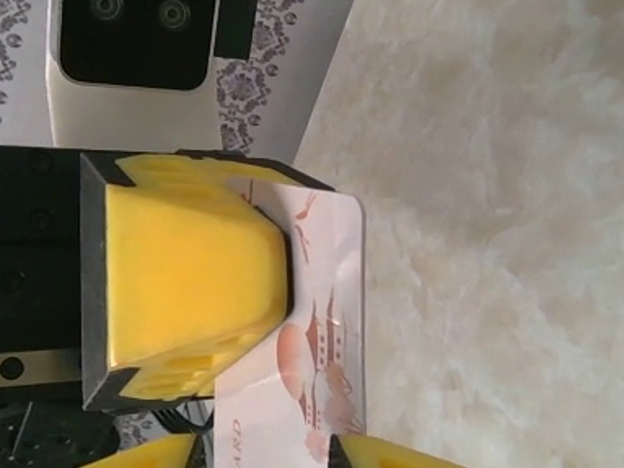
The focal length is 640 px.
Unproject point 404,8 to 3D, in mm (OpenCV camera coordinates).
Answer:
(81, -197, 564)

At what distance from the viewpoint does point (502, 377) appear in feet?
1.185

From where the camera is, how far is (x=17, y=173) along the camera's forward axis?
15.6 cm

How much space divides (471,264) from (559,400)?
0.106m

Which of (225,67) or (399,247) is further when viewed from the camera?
(225,67)

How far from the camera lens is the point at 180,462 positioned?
0.080 meters

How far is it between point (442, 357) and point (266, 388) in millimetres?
308

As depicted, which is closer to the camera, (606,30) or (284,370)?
(284,370)

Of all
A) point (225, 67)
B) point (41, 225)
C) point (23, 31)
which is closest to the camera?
point (41, 225)

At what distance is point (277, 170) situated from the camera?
157mm

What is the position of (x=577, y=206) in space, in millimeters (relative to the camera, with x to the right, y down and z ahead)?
(138, -15, 344)

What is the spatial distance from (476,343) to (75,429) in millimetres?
231

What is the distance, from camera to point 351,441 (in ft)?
0.286

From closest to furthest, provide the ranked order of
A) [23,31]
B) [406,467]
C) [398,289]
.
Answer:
[406,467], [398,289], [23,31]

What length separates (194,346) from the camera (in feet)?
0.360

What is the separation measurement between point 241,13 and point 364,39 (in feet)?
1.507

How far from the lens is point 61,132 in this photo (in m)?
0.179

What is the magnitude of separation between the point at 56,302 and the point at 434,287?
1.021 feet

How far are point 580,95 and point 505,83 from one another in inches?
2.59

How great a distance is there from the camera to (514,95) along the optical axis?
0.409m

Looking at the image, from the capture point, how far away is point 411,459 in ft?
0.270

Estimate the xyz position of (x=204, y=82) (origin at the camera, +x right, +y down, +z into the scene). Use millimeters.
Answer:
(-31, -43, 180)

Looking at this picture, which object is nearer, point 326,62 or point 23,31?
point 23,31
